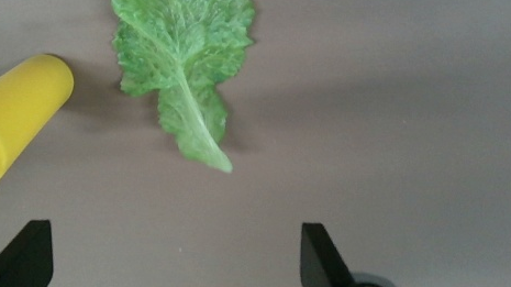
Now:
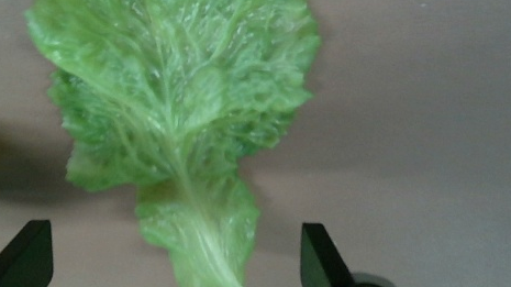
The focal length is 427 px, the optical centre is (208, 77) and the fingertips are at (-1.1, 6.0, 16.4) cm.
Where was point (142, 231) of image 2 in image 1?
[161, 121]
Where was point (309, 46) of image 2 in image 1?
[248, 14]
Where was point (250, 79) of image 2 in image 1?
[219, 31]
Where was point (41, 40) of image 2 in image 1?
[116, 7]
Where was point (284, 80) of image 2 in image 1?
[236, 32]
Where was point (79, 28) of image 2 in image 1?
[135, 2]
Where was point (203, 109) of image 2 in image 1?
[195, 45]
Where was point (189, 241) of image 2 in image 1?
[188, 122]
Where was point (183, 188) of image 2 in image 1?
[185, 90]
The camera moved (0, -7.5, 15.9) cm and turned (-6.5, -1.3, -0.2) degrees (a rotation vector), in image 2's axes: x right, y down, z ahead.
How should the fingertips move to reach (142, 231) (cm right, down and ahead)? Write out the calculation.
In image 1: (161, 121)
Lens distortion: small
Without the rotation = (161, 121) rotated by (6.5, 1.3, 0.2) degrees = (171, 72)
Shift in y = 72 - 231 = -159 px
Pixels from centre = 72 - 77 = -5 px
Depth = (focal length * move down - pixels from centre * move ahead) / shift = (427 * (-7.5) - (-5) * 15.9) / (-159) = (-3202.5 - (-79.5)) / (-159) = -3123 / (-159) = 19.6 cm
Right of the camera = (x - centre x) * depth / focal length = (142 - 208) * 19.6 / 427 = -3.0 cm
Down from the camera = (y - centre y) * depth / focal length = (231 - 77) * 19.6 / 427 = 7.1 cm
Offset = (right, down, depth) - fingertips = (-3.0, 7.1, 19.6) - (-1.1, 6.0, 16.4) = (-1.9, 1.1, 3.2) cm
If I closed now, would that point be between the fingertips? no
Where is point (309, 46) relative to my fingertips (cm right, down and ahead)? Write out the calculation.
In image 1: (248, 14)
Lens distortion: small
Without the rotation = (248, 14) rotated by (6.5, 1.3, 0.2) degrees = (259, -37)
Shift in y = -37 - 46 = -83 px
Pixels from centre = -37 - 77 = -114 px
Depth = (focal length * move down - pixels from centre * move ahead) / shift = (427 * (-7.5) - (-114) * 15.9) / (-83) = (-3202.5 - (-1812.6)) / (-83) = -1389.9 / (-83) = 16.7 cm
Right of the camera = (x - centre x) * depth / focal length = (309 - 208) * 16.7 / 427 = 4.0 cm
Down from the camera = (y - centre y) * depth / focal length = (46 - 77) * 16.7 / 427 = -1.2 cm
Offset = (right, down, depth) - fingertips = (4.0, -1.2, 16.7) - (-1.1, 6.0, 16.4) = (5.1, -7.2, 0.3) cm
If I closed now, would that point be between the fingertips? no
